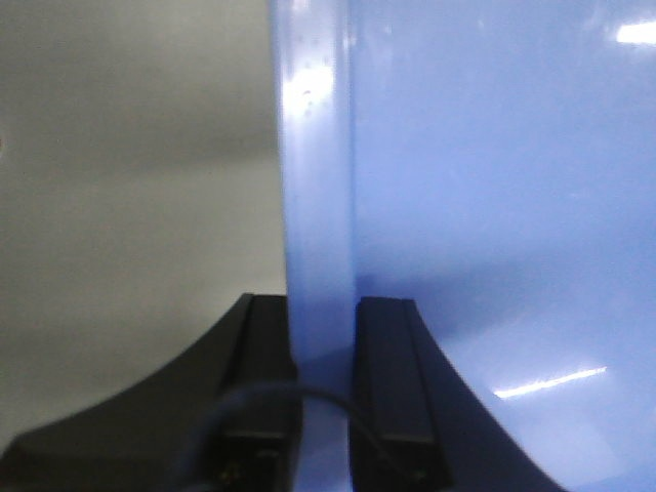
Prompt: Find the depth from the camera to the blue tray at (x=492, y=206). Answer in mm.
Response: ~130 millimetres

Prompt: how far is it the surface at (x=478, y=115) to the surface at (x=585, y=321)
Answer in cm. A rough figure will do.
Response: ~7 centimetres

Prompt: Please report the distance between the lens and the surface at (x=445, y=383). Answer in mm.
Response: ~81 millimetres

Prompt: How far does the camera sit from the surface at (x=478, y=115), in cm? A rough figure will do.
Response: ~12 centimetres

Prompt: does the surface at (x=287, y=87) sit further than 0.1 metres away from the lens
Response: No

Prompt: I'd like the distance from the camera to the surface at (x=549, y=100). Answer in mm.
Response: ~124 millimetres

